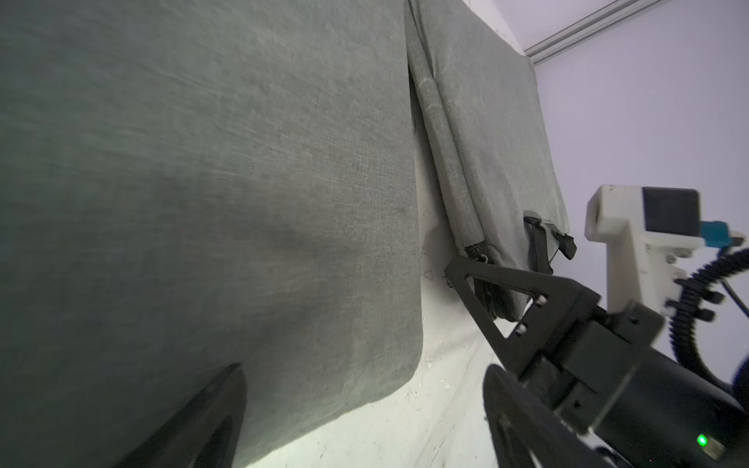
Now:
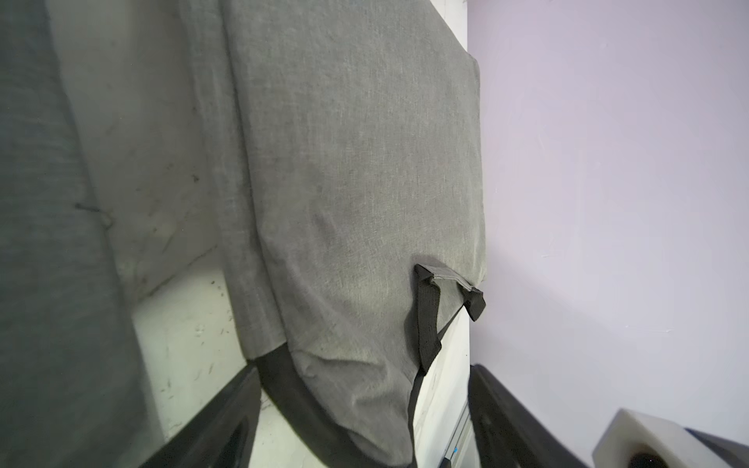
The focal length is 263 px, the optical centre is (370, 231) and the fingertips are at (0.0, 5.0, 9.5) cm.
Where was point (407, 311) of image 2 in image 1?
[527, 249]
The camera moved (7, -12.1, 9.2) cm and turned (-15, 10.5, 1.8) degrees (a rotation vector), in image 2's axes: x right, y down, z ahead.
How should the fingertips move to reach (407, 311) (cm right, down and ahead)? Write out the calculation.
In image 1: (527, 249)
Lens distortion: small
With the camera's turn undone = (527, 249) rotated by (15, -10.5, -1.8) degrees = (469, 177)
Disparity in y = 177 - 311 = -134 px
Pixels from centre = 177 - 231 = -54 px
Depth = (focal length × move down - pixels from centre × move ahead) / disparity = (263 × (-12.1) - (-54) × 9.2) / (-134) = (-3182.3 - (-496.8)) / (-134) = -2685.5 / (-134) = 20.0 cm
Right of the camera ≈ 2.8 cm
Down from the camera ≈ 5.7 cm
Offset = (right, down, depth) - fingertips = (2.8, 5.7, 20.0) - (0.0, 5.0, 9.5) = (2.8, 0.7, 10.5) cm
Is that point where the fingertips would close? no
